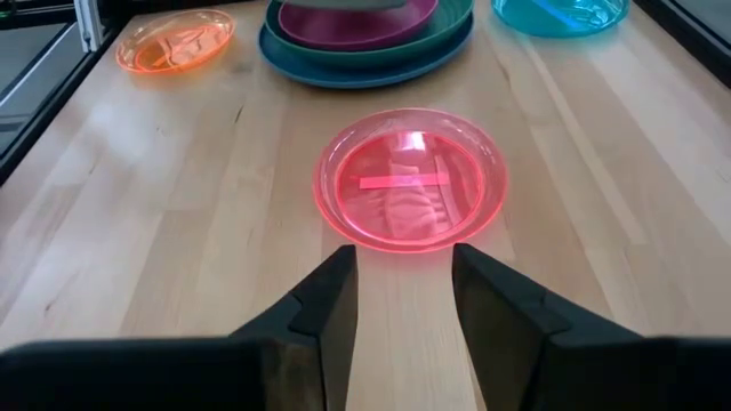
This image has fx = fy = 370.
Input: depth of the spot at pixel 32,79
Roughly is fine.
Output: 493 millimetres
Input: Camera-to-pink plate at 412,195 range? Roughly is fine.
Output: 307 millimetres
Input: Checking: how far is the spot at pixel 366,27 from my camera right now? Roughly is fine.
Output: 422 millimetres
Input: So how far is the spot at pixel 571,64 from the pink plate at 412,195? Roughly is fine.
Output: 248 millimetres
Input: Between the spot at pixel 480,363 and the spot at pixel 607,266, how far is it? Roughly is fine.
Output: 218 millimetres
Input: From the camera, how far is the spot at pixel 571,64? Roughly is fine.
Output: 396 millimetres
Input: Of the spot at pixel 328,232 and the spot at pixel 480,363, which one is farther from the camera?
Output: The spot at pixel 328,232
